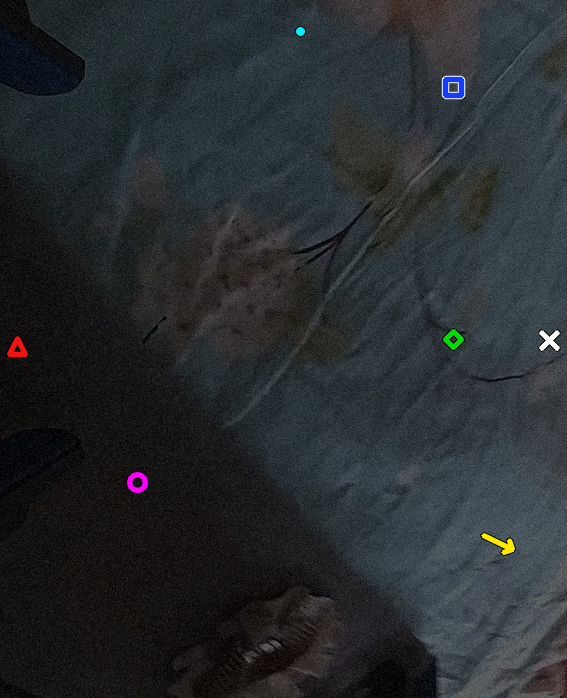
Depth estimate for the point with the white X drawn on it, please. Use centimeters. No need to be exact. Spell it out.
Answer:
twenty-six centimetres
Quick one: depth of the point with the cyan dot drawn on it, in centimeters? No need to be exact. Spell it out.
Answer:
fifteen centimetres
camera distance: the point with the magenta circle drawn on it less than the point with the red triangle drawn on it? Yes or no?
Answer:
no
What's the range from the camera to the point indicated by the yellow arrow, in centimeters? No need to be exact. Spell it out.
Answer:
twenty-nine centimetres
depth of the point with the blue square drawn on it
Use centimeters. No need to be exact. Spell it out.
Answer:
nineteen centimetres
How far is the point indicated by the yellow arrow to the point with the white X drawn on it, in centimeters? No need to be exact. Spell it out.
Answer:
fourteen centimetres
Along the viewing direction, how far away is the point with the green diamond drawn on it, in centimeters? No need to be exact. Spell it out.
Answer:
twenty-one centimetres
